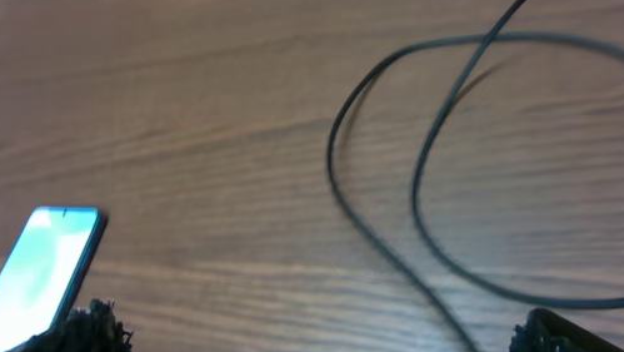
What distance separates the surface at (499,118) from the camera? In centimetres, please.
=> 27.5 cm
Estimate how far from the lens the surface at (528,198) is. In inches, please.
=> 9.5 in
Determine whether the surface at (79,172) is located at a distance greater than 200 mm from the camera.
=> yes
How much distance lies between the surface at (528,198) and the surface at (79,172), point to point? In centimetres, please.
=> 36.6 cm
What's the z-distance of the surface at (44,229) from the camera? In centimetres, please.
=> 33.7 cm
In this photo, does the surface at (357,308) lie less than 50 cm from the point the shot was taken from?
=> yes
